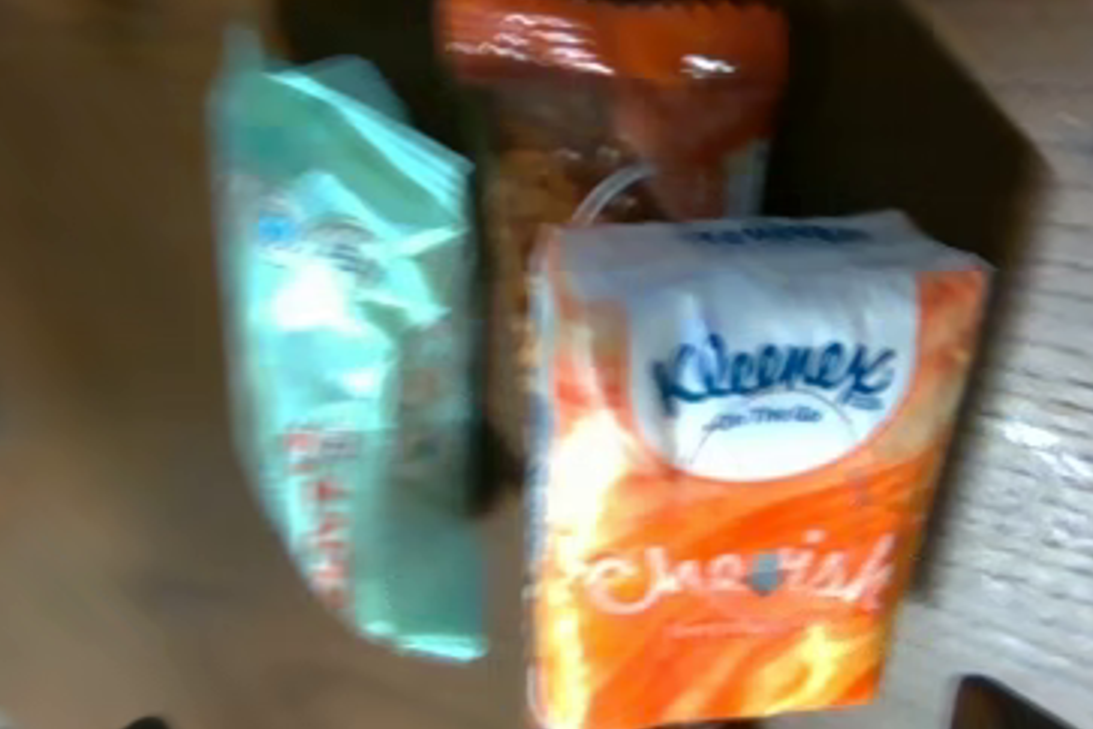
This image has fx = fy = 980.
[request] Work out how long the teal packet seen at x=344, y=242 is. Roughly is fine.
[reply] Maybe 105 millimetres.
